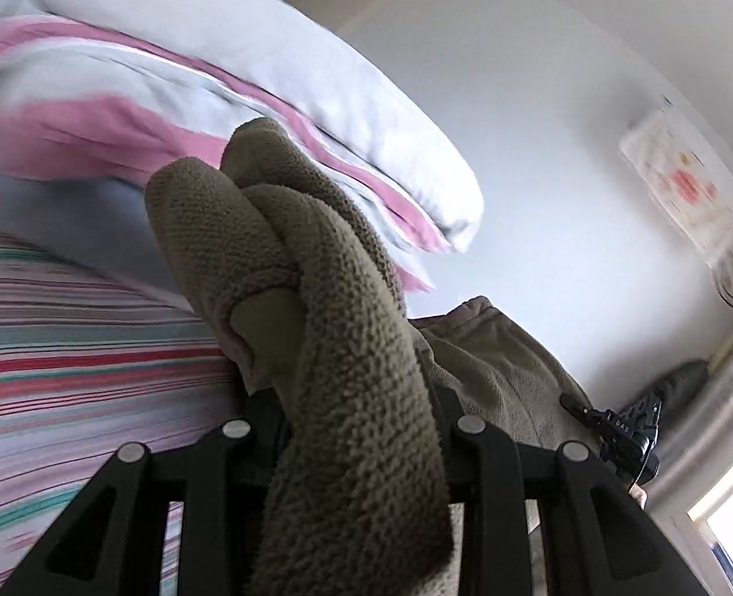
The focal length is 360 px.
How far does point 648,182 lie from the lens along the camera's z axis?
142.7 cm

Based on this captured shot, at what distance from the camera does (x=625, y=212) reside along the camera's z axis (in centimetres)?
153.5

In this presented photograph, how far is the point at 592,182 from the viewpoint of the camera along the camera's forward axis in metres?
1.587

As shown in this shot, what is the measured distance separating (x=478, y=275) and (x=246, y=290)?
6.289 ft

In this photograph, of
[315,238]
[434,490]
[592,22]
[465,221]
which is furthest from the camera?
[592,22]

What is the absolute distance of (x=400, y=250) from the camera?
595 millimetres

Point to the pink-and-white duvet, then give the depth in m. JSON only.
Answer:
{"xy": [262, 97], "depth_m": 0.360}

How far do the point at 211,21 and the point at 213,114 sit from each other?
0.372ft

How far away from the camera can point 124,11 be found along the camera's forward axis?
0.700 feet

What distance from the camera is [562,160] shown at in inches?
64.38

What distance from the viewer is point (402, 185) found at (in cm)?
52.0

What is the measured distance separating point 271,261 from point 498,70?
223.4 cm

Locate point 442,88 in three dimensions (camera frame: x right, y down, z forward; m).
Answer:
(0.474, -1.249, 1.844)

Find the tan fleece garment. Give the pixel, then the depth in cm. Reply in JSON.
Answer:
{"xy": [343, 369], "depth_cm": 7.2}

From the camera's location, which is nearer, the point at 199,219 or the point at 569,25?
the point at 199,219

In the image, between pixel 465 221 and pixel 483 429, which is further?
pixel 465 221

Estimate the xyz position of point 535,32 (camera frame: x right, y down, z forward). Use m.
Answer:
(1.067, -1.597, 1.548)

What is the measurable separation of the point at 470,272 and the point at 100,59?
1879mm

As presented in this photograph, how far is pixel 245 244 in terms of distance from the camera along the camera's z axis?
0.312 feet

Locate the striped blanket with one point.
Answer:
[19, 346]
